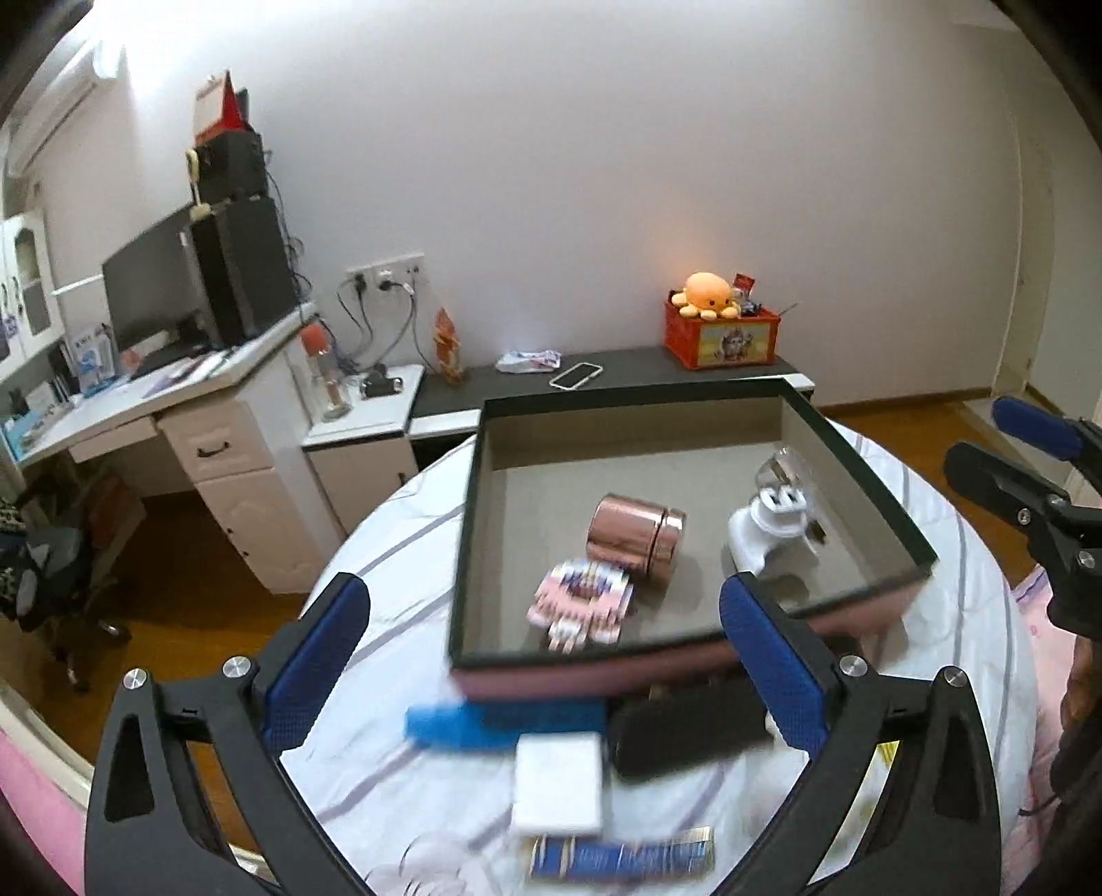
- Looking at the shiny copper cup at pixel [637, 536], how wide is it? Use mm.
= 52
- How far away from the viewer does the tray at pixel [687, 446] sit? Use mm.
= 359
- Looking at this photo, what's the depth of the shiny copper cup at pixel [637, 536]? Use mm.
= 231
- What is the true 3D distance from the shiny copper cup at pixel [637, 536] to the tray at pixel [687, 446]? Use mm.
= 158
